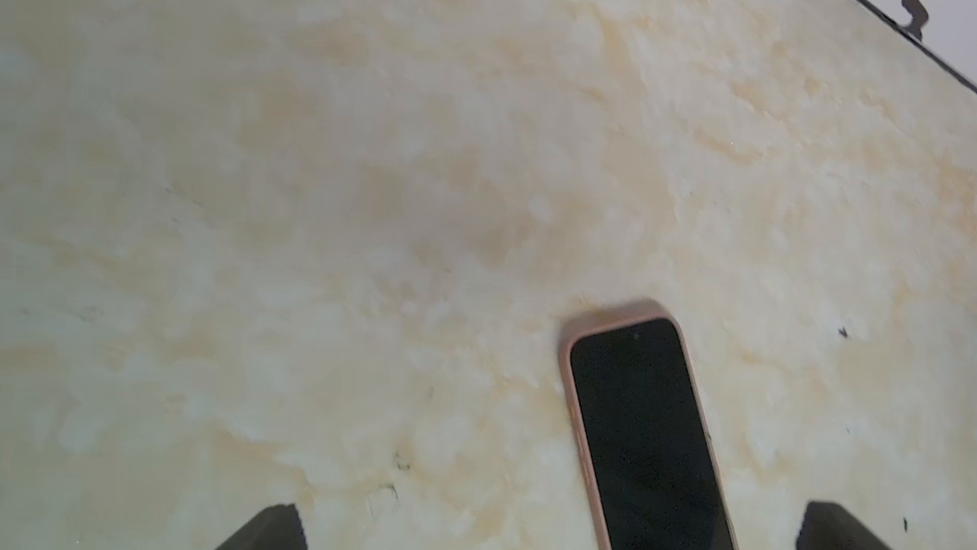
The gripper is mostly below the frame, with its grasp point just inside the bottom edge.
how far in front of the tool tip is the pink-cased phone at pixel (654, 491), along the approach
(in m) 0.126 m
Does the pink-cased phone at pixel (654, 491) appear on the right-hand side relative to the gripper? yes
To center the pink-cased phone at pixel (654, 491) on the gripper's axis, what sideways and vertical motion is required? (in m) right by 0.057 m and down by 0.144 m
